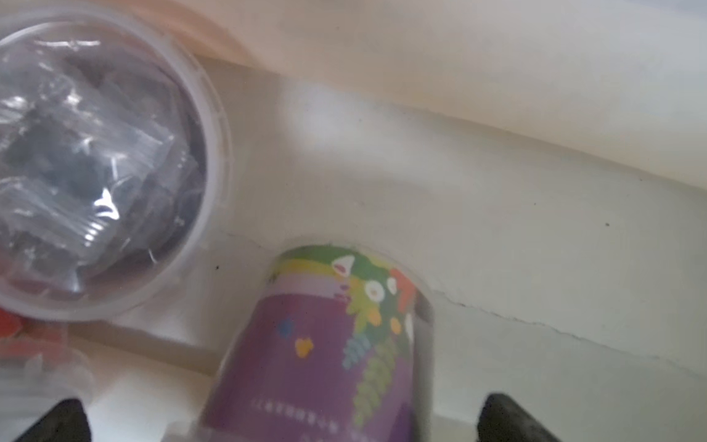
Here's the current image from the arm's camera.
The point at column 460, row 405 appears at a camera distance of 16.5 cm.
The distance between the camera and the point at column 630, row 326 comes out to 17.9 cm.
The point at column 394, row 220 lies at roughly 16.5 cm from the camera.
